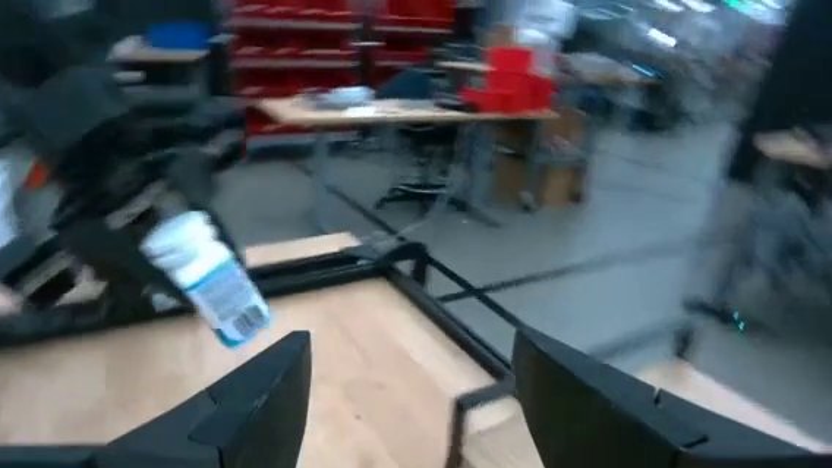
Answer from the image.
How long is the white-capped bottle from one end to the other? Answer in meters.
Around 0.086 m.

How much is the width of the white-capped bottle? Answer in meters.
Around 0.036 m.

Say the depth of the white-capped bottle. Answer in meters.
Around 0.271 m.

